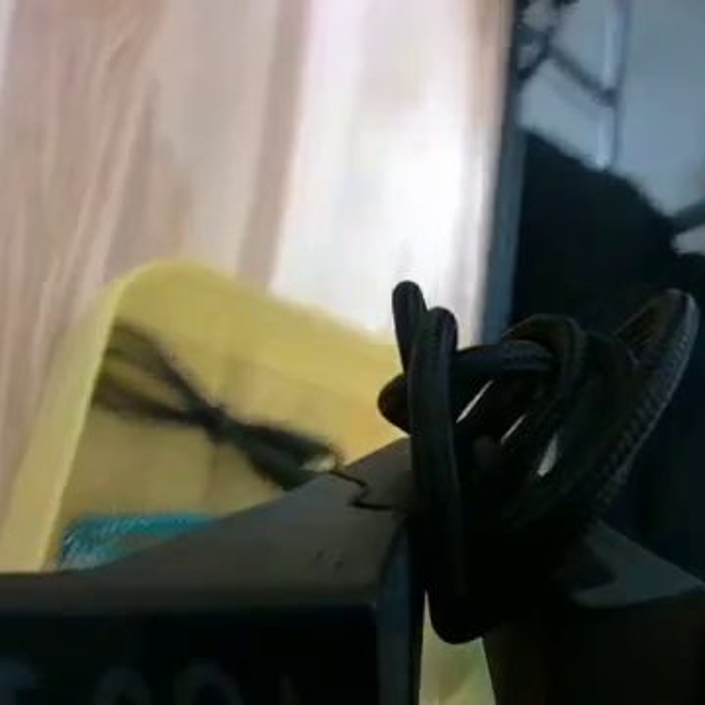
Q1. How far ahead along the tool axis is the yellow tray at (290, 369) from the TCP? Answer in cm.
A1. 15.1 cm.

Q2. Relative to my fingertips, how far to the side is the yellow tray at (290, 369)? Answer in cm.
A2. Left by 4.9 cm.

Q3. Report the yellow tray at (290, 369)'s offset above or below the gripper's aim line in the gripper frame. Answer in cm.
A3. Down by 3.9 cm.

